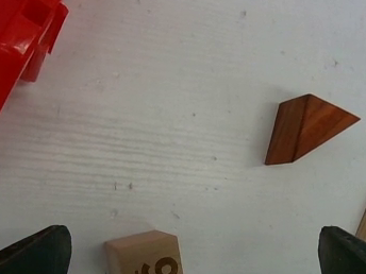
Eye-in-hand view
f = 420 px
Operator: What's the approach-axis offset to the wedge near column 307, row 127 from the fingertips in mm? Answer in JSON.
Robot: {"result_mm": 101}
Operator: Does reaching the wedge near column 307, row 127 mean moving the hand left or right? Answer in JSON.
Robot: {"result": "right"}
